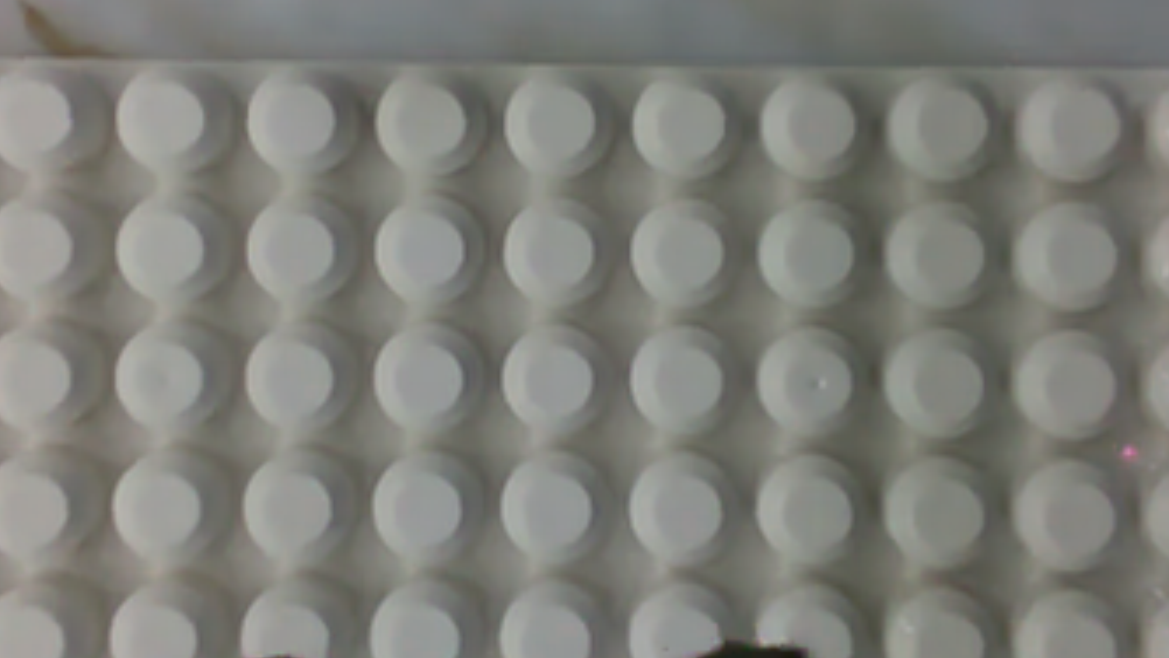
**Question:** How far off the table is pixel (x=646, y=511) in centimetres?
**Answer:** 3.2

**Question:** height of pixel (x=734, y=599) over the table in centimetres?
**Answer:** 2.9

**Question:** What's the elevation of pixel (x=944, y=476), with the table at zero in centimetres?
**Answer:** 3.7

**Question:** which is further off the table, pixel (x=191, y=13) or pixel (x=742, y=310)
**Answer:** pixel (x=742, y=310)

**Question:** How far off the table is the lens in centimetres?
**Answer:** 42.4

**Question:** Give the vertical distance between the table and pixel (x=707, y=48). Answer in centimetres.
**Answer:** 0.0

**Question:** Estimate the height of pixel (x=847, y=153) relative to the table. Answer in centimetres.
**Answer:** 4.1

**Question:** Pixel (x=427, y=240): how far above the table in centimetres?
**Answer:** 3.8

